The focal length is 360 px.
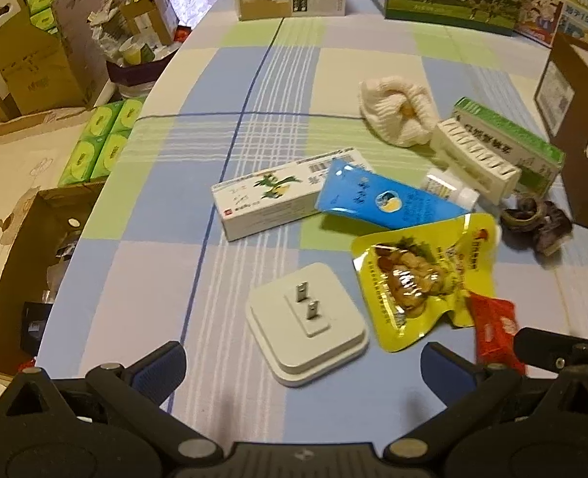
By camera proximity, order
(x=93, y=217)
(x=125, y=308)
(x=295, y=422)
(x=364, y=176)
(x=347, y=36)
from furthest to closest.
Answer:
(x=347, y=36) → (x=93, y=217) → (x=364, y=176) → (x=125, y=308) → (x=295, y=422)

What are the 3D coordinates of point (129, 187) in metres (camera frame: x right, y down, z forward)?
(-0.153, -0.049, 0.312)

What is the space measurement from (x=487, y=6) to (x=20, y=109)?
1.31 meters

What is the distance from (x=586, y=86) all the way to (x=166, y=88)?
1.596 feet

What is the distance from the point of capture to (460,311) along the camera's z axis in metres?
0.23

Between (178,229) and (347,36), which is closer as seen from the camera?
(178,229)

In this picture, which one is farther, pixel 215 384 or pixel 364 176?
pixel 364 176

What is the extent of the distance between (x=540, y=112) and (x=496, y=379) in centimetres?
46.0

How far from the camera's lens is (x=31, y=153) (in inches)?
31.69

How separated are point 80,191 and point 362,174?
1.657 ft

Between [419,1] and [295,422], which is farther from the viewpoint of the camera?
[419,1]

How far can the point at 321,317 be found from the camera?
0.20m

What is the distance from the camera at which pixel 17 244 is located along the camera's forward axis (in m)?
0.47

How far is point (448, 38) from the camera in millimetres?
501

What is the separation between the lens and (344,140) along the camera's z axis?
0.34 m

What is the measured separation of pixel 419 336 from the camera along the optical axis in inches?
8.51

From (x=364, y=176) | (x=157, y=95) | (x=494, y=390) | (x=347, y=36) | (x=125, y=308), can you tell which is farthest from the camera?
(x=347, y=36)

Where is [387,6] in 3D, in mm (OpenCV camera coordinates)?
(157, -405, 517)

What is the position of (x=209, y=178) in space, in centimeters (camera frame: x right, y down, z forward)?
(-7.5, -5.4, 31.4)

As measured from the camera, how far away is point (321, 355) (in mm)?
193

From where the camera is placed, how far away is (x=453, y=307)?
22.2cm

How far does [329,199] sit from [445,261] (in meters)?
0.09

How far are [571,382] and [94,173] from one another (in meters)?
0.70
